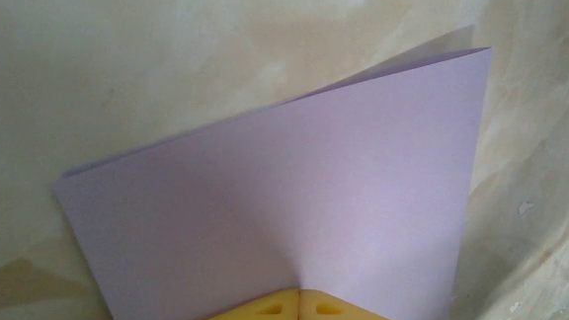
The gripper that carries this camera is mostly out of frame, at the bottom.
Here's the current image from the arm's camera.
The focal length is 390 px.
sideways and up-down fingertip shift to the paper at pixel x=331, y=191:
right 0.3 inches, up 1.1 inches
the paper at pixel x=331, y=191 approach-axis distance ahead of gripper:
0.3 inches
